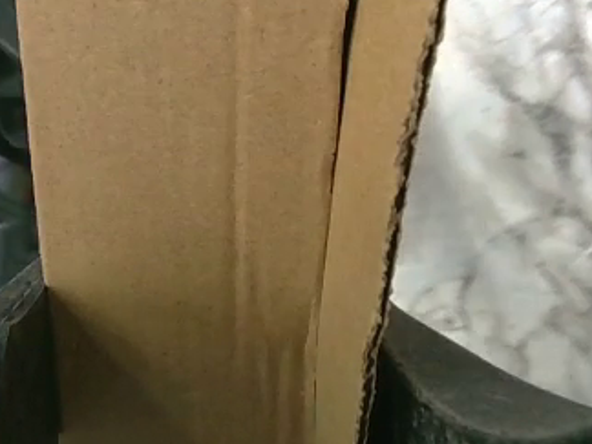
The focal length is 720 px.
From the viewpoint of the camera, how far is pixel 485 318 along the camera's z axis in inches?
13.03

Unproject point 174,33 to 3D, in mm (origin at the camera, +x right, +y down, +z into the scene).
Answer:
(-15, -23, 86)

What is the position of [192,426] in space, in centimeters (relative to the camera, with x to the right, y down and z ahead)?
(-1.6, 3.1, 11.0)

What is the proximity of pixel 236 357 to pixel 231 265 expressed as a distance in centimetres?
1.4

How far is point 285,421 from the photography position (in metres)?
0.108

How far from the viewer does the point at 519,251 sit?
0.332m

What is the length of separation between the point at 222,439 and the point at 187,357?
0.050 ft

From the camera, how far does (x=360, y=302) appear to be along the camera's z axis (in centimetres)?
8.3

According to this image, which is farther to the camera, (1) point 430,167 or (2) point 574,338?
(1) point 430,167

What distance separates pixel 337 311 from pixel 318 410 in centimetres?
1.8

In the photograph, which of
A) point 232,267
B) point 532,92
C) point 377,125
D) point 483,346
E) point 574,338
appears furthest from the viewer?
point 532,92

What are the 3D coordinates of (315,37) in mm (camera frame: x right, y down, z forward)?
(2, -22, 86)

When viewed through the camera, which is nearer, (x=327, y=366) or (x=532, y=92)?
(x=327, y=366)

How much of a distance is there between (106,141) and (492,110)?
0.301 metres

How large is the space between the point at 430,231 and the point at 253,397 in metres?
0.267

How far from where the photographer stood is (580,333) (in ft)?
1.003

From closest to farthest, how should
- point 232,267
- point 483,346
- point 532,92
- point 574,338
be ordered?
point 232,267
point 574,338
point 483,346
point 532,92

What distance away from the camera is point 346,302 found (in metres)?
0.089

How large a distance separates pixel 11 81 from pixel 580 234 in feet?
0.799

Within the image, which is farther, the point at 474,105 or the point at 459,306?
the point at 474,105

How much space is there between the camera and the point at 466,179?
0.360 meters

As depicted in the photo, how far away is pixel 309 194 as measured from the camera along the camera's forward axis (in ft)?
0.307

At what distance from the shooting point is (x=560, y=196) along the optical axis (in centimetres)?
33.0
